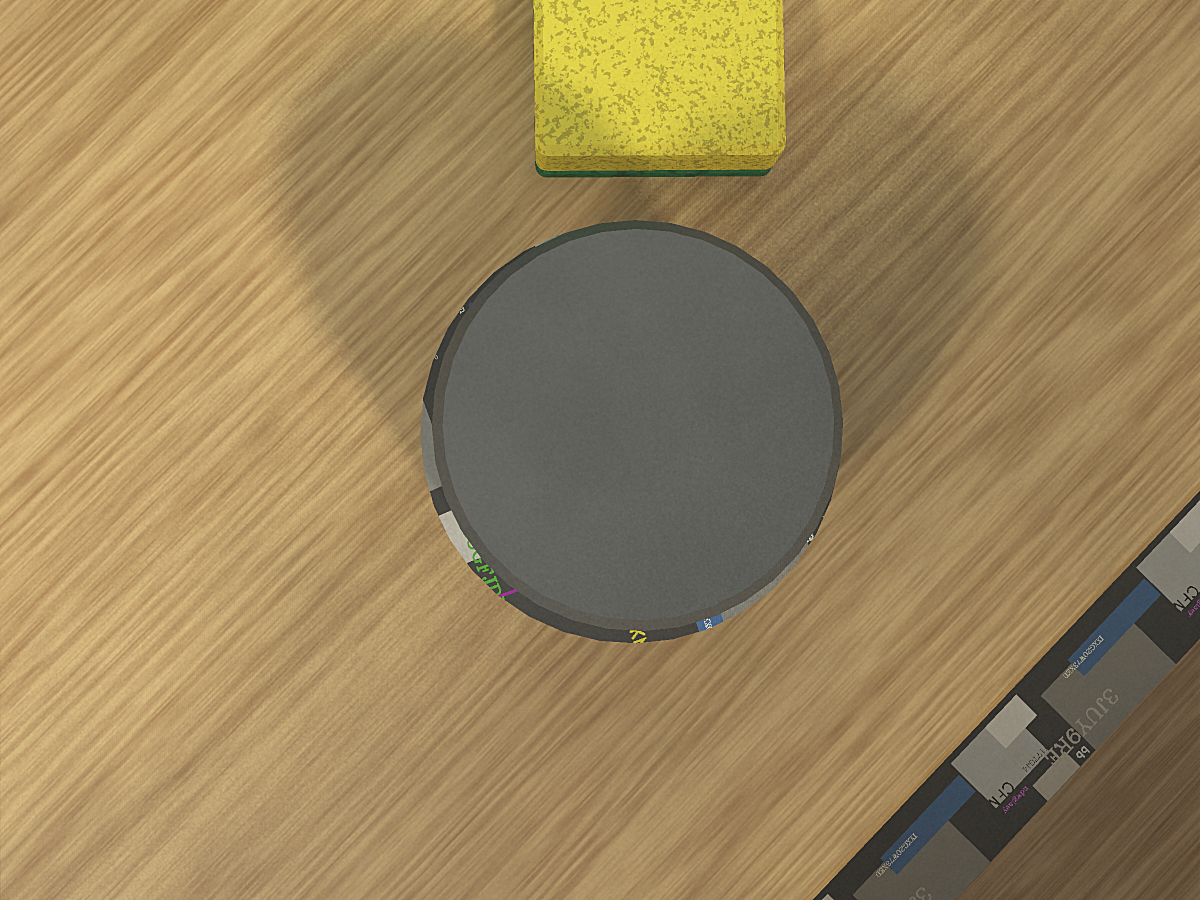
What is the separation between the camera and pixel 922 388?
0.39 m

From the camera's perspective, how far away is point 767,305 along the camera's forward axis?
29.4 centimetres

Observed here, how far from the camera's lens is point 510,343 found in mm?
291

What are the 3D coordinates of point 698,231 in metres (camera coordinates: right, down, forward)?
(0.018, -0.040, 0.296)

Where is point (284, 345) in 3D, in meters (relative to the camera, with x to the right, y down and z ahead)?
(-0.074, -0.025, 0.384)

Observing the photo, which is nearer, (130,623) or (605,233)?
(605,233)

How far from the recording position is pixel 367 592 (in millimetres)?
382

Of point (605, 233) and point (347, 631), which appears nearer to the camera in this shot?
point (605, 233)

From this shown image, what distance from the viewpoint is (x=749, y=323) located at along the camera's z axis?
29.3 cm

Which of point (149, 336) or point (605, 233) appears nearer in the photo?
point (605, 233)

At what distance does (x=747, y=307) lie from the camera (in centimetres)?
29.4

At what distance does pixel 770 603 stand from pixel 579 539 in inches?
4.23

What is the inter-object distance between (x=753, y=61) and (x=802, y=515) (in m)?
0.12

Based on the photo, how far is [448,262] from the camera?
0.39 metres

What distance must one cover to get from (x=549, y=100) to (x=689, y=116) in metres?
0.03

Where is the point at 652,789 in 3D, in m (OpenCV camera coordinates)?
(0.012, 0.079, 0.382)

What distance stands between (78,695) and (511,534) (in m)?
0.14

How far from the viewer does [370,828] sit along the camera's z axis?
1.242 feet

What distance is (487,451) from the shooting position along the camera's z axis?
290mm

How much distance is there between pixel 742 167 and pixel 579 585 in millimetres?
134

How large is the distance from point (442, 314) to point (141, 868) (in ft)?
0.48
